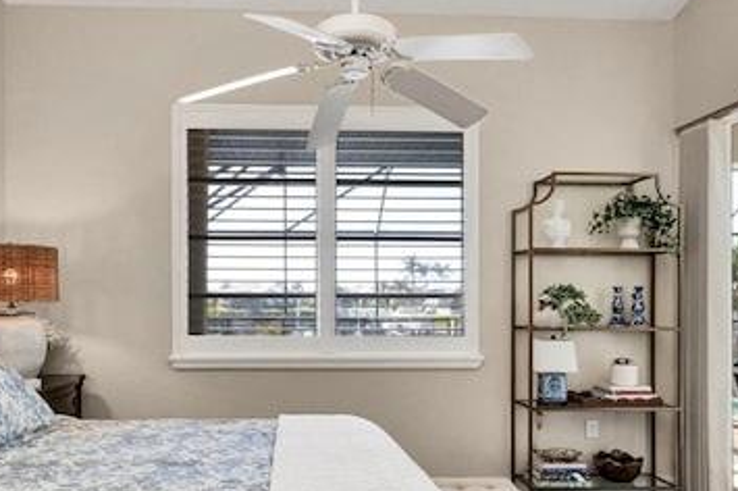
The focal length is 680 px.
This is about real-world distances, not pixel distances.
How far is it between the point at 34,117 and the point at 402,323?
2443 millimetres

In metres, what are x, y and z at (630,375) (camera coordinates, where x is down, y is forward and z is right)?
(0.73, 3.93, 1.47)

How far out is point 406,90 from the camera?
7.38ft

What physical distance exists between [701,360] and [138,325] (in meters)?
3.18

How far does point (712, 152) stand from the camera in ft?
12.6

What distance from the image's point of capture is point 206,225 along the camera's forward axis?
12.9 ft

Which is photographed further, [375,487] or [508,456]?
[508,456]

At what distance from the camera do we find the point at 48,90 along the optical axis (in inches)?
151

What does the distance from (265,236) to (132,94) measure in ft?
3.70

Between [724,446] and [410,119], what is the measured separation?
98.9 inches

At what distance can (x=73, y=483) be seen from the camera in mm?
1899

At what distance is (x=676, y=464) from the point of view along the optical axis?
4.05 meters

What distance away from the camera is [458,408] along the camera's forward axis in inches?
158

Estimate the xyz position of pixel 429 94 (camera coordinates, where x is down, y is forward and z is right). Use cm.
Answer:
(-49, 224, 19)

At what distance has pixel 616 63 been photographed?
4184 millimetres

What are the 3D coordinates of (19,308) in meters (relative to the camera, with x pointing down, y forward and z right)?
(0.35, 3.64, -1.92)

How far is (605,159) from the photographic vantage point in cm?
417

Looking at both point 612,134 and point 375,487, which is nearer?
point 375,487

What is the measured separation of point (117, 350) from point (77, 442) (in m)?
1.50

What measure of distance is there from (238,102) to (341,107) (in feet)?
5.78
